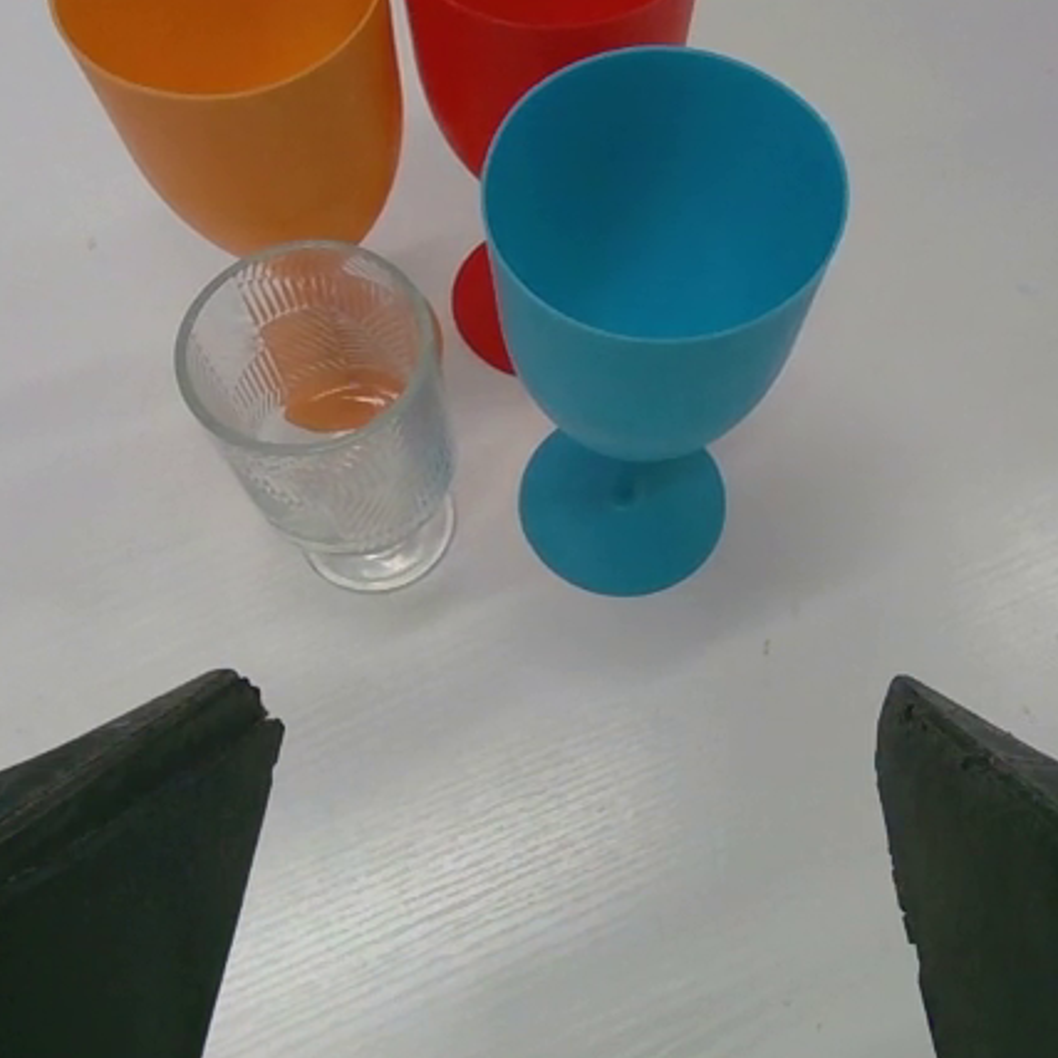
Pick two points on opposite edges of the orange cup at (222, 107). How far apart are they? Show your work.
Real size ≈ 7.4 cm
Opposite edges: (105, 107), (400, 107)
Apparent size = 400 − 105 = 295 px
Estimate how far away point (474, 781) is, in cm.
35.3
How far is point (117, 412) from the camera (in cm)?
40.2
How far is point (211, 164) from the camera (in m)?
0.27
